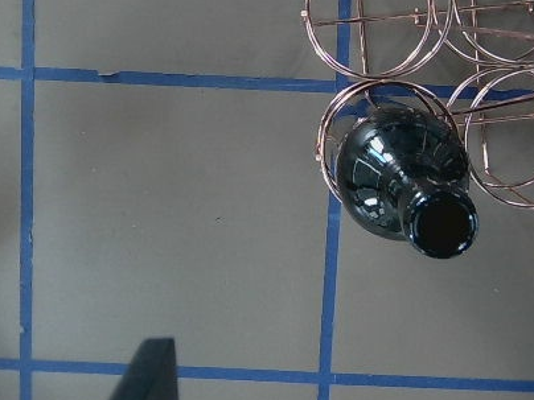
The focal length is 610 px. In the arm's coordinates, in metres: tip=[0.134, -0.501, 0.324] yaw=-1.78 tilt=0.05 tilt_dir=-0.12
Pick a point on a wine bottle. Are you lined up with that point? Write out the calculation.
Wine bottle: at (403, 164)
Where the gripper would land: (332, 176)
Gap right in the image ≈ 0.032 m
Gap up in the image ≈ 0.031 m
Image right, in the arm's axes = (cos(yaw), sin(yaw)) = (cos(-1.78), sin(-1.78)) = (-0.208, -0.978)
Image up, in the arm's axes = (-sin(yaw), cos(yaw)) = (0.978, -0.208)
Move = gap right * image right + gap up * image up = 0.032 * (-0.208, -0.978) + 0.031 * (0.978, -0.208) = (0.024, -0.038) m
Goal = tip + move = (0.134, -0.501) + (0.024, -0.038) = (0.158, -0.539) m
Distance to move = sqrt(0.024^2 + (-0.038)^2) = 0.045 m
Lined up (within 0.02 m)? 0.045 >= 0.02, so no
